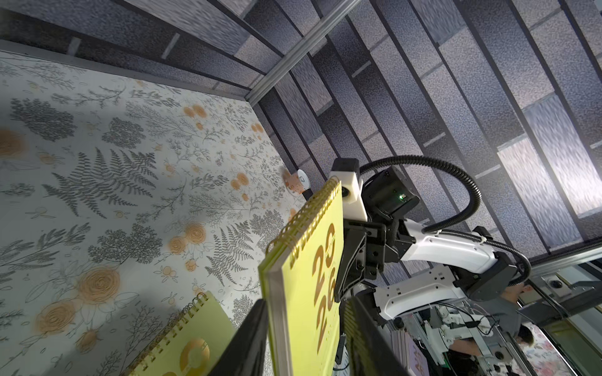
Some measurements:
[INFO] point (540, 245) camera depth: 686mm
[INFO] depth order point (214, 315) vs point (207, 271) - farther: point (207, 271)
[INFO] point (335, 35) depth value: 752mm
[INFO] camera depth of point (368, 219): 316mm
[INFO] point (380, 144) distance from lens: 776mm
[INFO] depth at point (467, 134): 684mm
